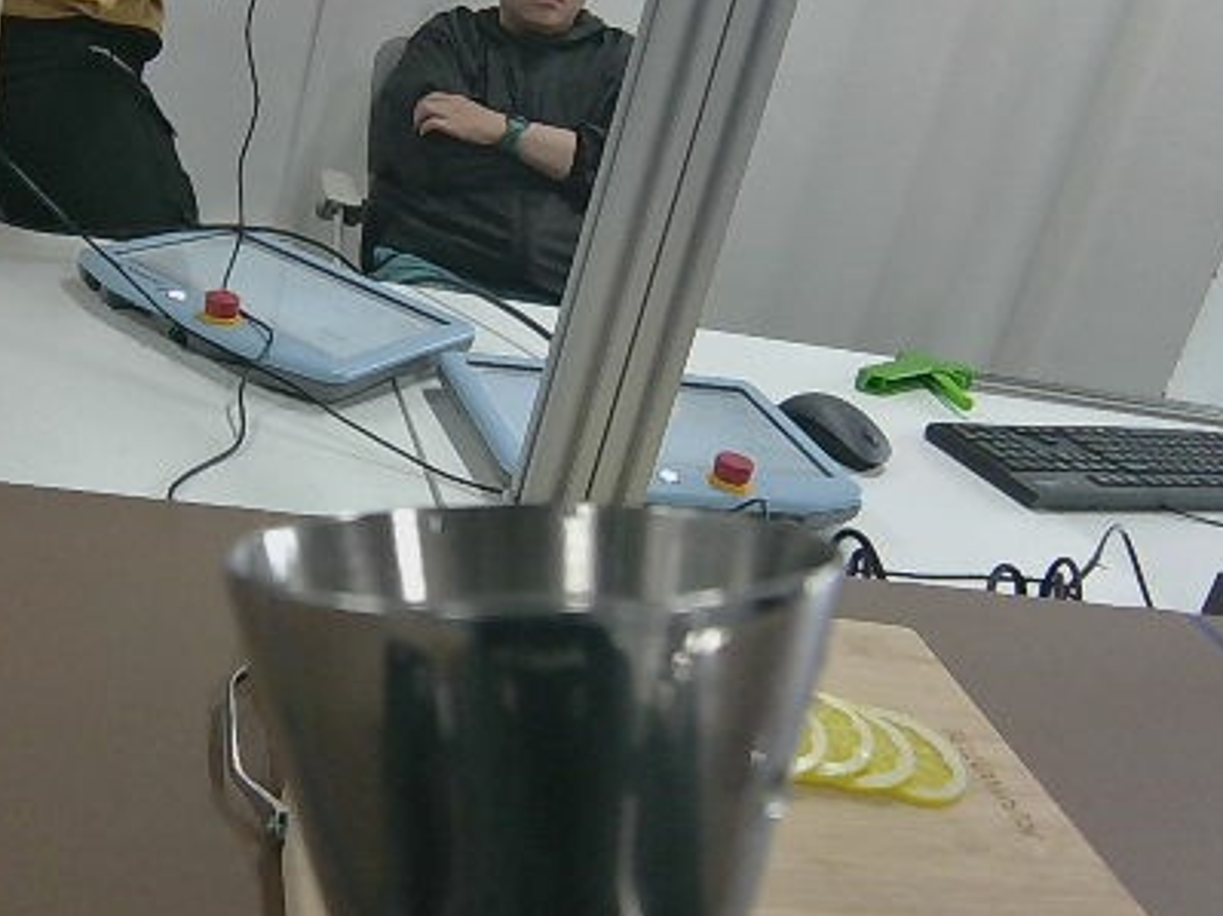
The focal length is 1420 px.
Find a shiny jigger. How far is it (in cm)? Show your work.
Pixel: (534, 709)
Edges: (280, 764), (789, 764)
Size in the image = 789 - 280 = 509 px
Physical size ~ 7.0 cm
Distance = focal length * physical size / size in the image = 1420 * 7.0 / 509 = 19.5 cm
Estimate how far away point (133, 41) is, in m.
1.666
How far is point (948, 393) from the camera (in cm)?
144.2
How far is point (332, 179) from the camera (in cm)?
224.1
